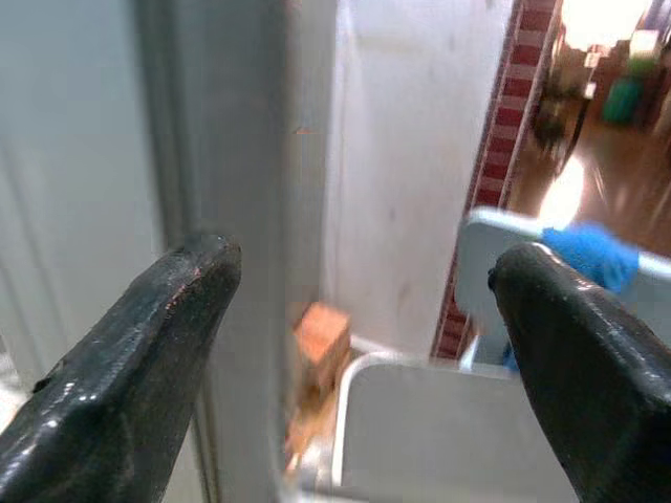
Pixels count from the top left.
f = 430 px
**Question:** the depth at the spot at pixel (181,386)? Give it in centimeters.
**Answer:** 7.2

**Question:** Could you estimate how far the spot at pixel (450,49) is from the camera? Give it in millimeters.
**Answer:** 779

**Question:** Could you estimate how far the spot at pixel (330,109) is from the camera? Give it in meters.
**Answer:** 0.874

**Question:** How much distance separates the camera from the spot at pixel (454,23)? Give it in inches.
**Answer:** 29.9

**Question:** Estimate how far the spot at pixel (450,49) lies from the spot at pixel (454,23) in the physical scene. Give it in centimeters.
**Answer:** 4.3

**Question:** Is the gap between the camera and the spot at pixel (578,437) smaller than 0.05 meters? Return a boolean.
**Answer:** false

